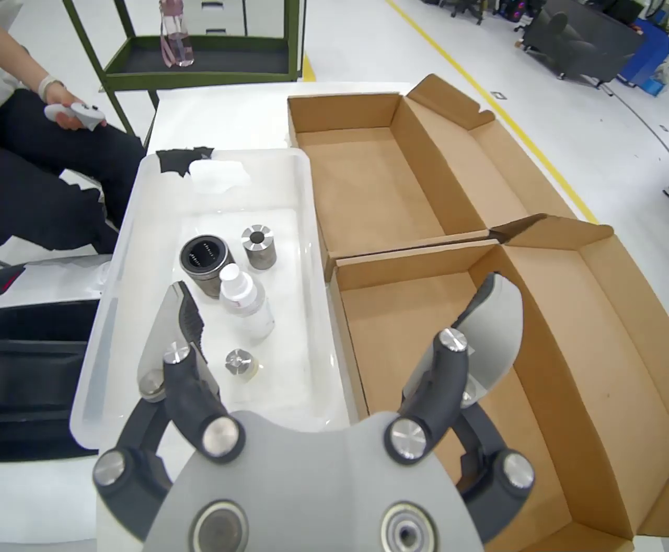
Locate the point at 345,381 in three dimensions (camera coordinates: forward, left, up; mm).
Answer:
(267, -18, -124)

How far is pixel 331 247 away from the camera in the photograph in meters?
0.357

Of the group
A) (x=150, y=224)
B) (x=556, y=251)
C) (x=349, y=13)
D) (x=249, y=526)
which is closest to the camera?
(x=249, y=526)

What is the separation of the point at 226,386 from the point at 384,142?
47.2cm

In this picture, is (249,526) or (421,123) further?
(421,123)

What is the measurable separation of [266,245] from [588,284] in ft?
1.498

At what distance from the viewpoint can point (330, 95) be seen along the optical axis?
1.390 ft

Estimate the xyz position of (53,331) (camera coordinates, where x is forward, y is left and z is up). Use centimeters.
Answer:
(56.0, 66.6, -15.9)

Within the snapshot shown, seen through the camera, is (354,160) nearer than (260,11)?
Yes

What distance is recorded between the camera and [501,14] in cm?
311.1

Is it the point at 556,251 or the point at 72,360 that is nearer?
the point at 556,251

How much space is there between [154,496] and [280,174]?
0.325m

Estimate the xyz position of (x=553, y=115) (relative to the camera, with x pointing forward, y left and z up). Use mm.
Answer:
(1837, -1797, 1201)

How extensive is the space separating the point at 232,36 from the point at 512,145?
1119 mm

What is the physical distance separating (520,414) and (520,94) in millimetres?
2701

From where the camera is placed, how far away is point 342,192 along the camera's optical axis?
0.407 m

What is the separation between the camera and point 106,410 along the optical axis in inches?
7.45

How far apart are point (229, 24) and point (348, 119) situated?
1585mm

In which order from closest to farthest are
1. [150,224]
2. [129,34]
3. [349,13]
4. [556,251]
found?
[150,224] → [556,251] → [129,34] → [349,13]

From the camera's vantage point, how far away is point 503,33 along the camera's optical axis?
2.732 meters

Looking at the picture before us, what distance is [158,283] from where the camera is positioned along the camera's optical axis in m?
0.301

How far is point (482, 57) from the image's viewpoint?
223.2 cm

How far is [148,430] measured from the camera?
0.074m
